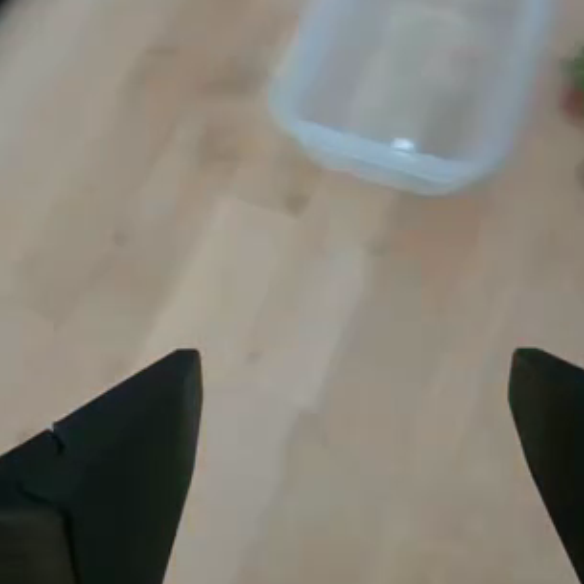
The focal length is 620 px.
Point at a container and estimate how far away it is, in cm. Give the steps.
Position in the image: (399, 92)
Opposite edges: (305, 15), (530, 84)
Span in the image = √((530 - 305)² + (84 - 15)²) = 235 px
Real span ≈ 12.9 cm
Distance = focal length · real span / span in the image = 620 · 12.9 / 235 = 34.0 cm
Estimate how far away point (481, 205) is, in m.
0.343
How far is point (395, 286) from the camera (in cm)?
32.5
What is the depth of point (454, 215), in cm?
34.1
